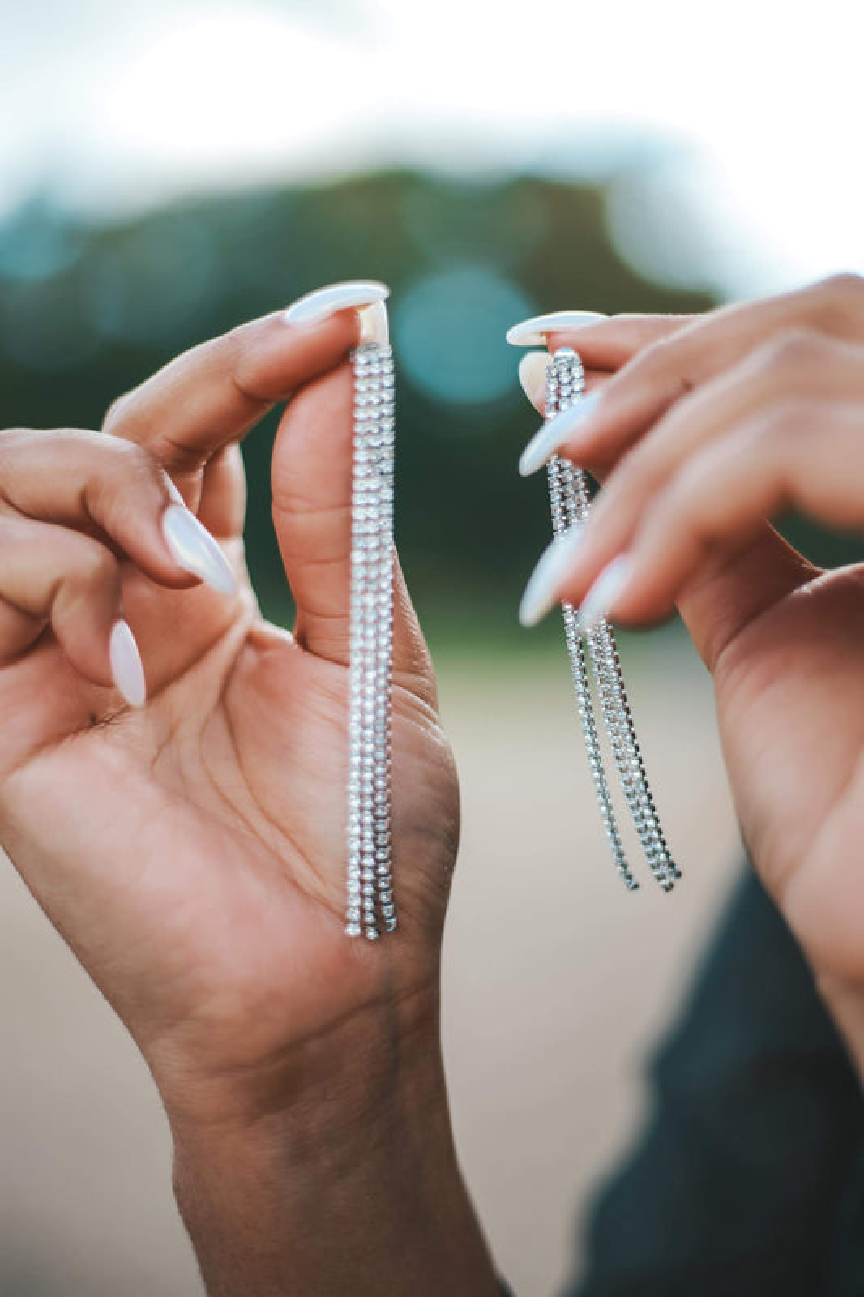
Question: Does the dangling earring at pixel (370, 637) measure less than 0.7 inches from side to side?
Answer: yep

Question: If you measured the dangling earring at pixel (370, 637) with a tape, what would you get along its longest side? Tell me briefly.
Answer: 4.9 inches or so.

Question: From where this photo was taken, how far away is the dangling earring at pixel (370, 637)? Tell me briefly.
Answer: Close to 10.5 inches.

